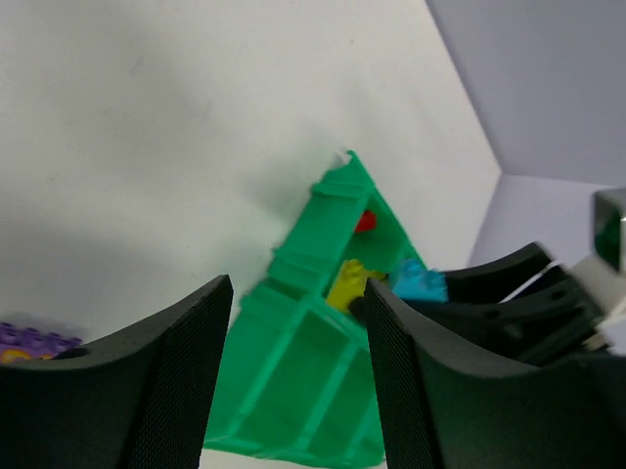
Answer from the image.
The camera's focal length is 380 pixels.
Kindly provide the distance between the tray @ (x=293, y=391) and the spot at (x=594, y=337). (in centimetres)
approximately 33.2 cm
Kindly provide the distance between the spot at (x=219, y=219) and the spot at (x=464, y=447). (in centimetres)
approximately 33.0 cm
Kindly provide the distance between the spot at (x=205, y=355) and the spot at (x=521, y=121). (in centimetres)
approximately 77.0 cm
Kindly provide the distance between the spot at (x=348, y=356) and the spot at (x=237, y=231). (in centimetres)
approximately 19.5 cm
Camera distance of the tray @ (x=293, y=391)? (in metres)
approximately 0.446 m
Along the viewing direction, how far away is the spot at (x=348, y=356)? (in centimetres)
approximately 44.3 cm
